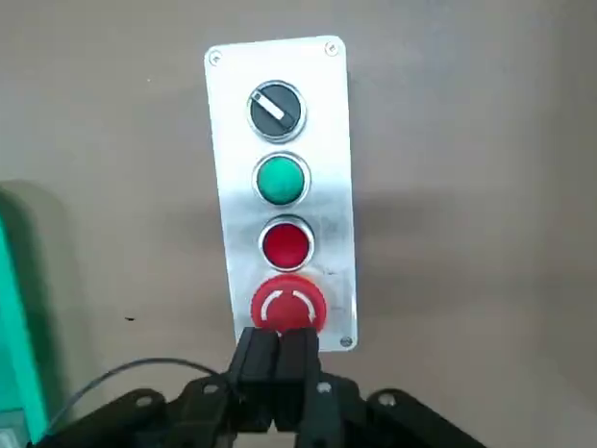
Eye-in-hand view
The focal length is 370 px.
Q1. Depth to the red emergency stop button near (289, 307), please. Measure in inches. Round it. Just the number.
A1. 7

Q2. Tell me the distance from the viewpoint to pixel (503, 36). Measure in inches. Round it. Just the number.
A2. 9

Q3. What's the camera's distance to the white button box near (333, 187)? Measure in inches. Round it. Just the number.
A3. 8

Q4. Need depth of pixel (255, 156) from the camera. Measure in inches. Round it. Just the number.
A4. 8

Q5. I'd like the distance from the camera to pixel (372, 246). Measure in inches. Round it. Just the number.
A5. 11

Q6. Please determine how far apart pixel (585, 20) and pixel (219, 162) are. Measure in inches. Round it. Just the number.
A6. 10

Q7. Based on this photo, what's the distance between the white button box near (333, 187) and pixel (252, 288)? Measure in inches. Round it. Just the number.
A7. 3

